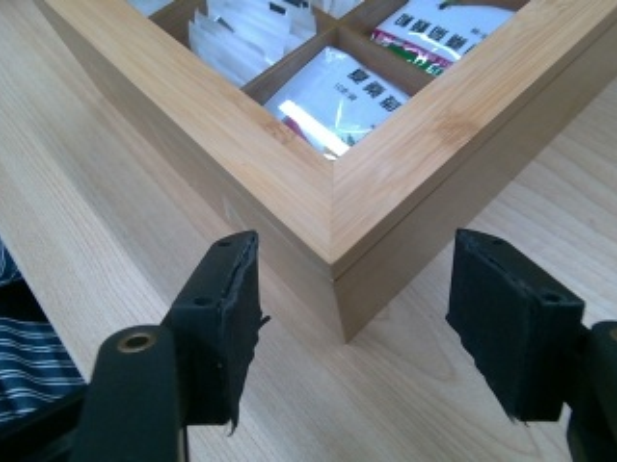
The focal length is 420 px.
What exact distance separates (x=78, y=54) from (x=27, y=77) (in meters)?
0.090

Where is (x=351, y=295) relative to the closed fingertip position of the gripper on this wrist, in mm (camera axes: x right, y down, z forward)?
(3, 13, 27)

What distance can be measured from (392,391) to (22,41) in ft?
1.169

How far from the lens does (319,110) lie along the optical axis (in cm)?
15.9

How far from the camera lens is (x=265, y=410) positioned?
6.84 inches

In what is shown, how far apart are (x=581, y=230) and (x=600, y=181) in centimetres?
3.1

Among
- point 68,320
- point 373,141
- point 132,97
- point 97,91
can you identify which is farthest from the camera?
point 97,91

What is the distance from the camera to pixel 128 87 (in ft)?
0.549

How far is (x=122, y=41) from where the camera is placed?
0.535ft

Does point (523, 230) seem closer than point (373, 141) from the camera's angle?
No

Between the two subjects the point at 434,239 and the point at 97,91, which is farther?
the point at 97,91

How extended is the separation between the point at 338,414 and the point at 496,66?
0.142 m

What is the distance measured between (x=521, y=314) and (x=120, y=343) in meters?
0.067

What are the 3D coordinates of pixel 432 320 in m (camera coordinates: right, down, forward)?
(0.055, 0.039, 0.182)

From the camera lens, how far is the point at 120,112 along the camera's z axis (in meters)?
0.267

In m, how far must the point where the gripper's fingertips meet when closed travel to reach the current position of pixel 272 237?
0.038

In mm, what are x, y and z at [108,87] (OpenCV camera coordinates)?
(-105, -76, 223)

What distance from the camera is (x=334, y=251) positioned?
11.0 cm

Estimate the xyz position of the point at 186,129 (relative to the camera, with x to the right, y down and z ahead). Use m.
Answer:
(-0.040, -0.033, 0.137)

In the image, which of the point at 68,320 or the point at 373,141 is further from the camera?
the point at 68,320

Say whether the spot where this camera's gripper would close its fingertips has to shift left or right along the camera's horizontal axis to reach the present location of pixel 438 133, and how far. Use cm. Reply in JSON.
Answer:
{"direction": "right", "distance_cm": 2.7}

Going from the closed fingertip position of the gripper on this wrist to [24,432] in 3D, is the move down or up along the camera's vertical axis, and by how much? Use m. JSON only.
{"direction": "down", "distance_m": 0.020}

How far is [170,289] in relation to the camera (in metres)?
0.205

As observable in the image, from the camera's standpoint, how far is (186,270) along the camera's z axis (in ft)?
0.686

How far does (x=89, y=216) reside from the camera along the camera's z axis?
0.762 ft

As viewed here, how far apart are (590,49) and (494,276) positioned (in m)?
0.129

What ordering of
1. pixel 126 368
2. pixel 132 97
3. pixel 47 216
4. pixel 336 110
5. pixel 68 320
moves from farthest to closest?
pixel 47 216, pixel 68 320, pixel 132 97, pixel 336 110, pixel 126 368
